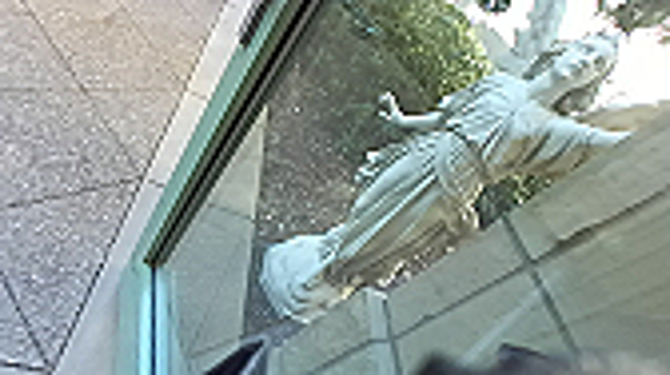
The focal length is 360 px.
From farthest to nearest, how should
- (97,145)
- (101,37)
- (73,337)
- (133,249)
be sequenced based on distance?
(101,37) > (97,145) > (133,249) > (73,337)

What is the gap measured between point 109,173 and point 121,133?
237 millimetres

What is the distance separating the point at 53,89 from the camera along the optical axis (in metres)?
1.481

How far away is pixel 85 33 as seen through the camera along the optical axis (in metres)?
1.817

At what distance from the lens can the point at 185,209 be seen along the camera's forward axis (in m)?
0.992

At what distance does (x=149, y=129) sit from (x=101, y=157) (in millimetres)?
261

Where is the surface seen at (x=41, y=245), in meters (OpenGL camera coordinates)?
(-0.856, -0.169, -1.054)

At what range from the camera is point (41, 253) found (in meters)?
1.040

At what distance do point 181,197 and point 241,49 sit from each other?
1.421ft

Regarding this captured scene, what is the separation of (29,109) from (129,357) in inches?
40.65

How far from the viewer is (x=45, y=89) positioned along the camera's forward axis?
1464mm

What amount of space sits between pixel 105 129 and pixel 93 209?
1.364 ft

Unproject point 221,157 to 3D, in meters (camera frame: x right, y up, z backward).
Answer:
(-0.277, 0.074, -0.886)

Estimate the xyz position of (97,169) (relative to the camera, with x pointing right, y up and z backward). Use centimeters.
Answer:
(-86.5, 6.7, -131.9)

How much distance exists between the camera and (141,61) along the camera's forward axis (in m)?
1.877

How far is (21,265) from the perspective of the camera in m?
0.993

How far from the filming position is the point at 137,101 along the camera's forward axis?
5.436ft

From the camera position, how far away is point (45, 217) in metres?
1.110

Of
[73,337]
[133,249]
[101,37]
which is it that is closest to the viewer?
[73,337]

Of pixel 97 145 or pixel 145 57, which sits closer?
pixel 97 145

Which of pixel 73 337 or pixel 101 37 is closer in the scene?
pixel 73 337

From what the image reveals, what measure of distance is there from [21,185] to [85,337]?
0.535 metres
